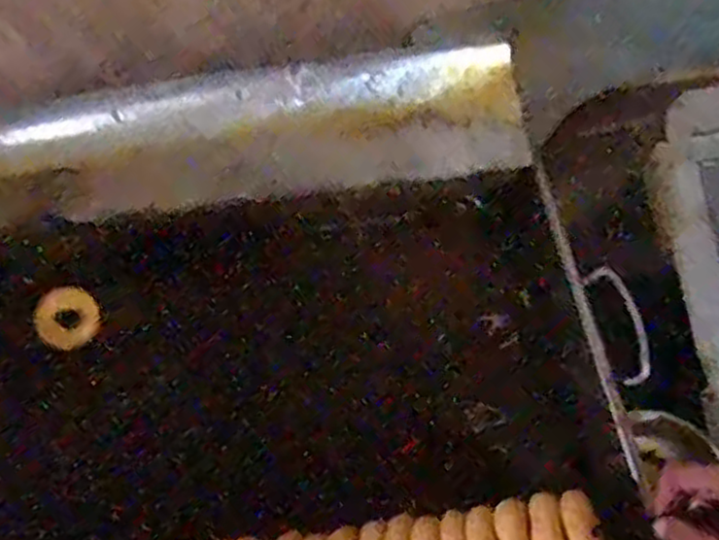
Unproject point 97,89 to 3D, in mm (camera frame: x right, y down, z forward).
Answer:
(-285, -196, 815)

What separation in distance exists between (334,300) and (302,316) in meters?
0.042

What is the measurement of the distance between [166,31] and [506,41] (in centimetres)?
37.7

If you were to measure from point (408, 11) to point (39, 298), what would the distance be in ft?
1.766

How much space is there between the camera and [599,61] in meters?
0.843

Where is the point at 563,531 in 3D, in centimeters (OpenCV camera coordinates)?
(16.4, 21.1, 60.2)

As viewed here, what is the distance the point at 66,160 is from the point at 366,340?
0.399m

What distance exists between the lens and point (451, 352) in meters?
0.865

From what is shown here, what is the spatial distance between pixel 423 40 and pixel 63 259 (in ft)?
1.602

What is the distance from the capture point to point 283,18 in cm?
81.8

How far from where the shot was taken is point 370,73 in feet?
2.801

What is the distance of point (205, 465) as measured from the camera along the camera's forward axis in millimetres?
874

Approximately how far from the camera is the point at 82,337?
0.859m

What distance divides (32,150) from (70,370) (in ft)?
0.833

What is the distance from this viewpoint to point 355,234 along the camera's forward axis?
0.862 meters

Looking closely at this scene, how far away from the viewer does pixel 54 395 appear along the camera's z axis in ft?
2.816

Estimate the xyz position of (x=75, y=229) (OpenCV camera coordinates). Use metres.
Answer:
(-0.331, -0.047, 0.871)

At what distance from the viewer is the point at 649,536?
0.808 metres
